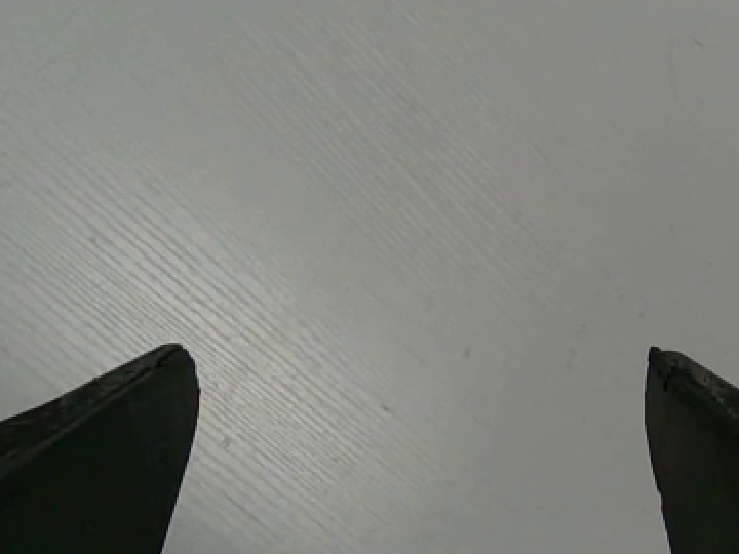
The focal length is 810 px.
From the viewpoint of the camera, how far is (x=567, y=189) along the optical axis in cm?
43.7

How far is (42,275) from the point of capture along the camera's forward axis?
0.324m

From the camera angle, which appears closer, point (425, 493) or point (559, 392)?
point (425, 493)

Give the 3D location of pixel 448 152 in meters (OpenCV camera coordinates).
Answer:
(0.041, -0.063, 0.408)

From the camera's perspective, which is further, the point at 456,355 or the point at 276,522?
the point at 456,355

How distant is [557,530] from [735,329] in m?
0.178

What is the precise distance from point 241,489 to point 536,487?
0.496 feet

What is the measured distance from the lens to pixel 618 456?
427 millimetres

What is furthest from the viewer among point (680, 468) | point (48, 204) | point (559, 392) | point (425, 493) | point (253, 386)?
point (559, 392)

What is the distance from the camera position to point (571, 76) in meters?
0.450

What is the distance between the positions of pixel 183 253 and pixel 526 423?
18.8 cm

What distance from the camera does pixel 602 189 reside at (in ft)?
1.469

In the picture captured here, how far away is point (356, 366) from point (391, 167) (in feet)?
0.322

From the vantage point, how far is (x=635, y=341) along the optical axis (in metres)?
0.442

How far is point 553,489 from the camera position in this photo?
0.406 metres

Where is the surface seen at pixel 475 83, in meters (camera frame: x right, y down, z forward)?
(0.056, -0.102, 0.421)

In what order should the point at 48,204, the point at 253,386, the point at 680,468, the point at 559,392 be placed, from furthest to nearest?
the point at 559,392
the point at 253,386
the point at 48,204
the point at 680,468

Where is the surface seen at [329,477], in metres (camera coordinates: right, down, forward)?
(-0.017, 0.088, 0.359)

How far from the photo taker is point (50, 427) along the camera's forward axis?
104mm

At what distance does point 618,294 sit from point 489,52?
0.151 meters

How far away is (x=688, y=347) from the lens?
45.9cm

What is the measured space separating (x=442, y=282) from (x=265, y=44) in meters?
0.139

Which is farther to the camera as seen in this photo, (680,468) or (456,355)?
(456,355)
